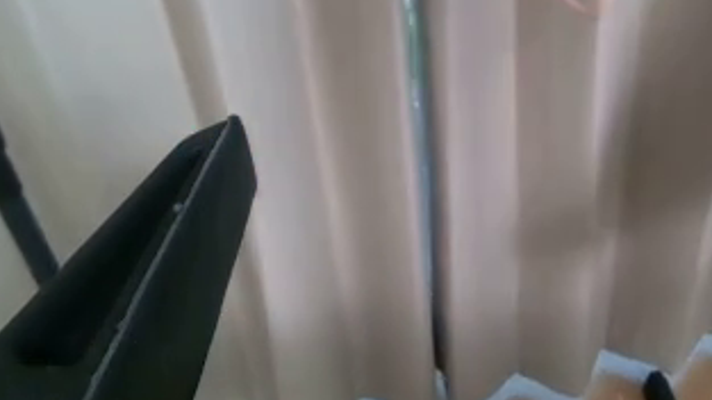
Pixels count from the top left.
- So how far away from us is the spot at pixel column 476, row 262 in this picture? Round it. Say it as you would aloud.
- One hundred two centimetres.
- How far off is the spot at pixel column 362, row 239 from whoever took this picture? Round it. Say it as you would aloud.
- One hundred three centimetres.
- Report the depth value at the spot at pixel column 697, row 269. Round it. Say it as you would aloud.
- One hundred five centimetres.
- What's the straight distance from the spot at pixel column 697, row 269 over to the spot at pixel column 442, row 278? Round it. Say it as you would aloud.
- Thirty-nine centimetres.
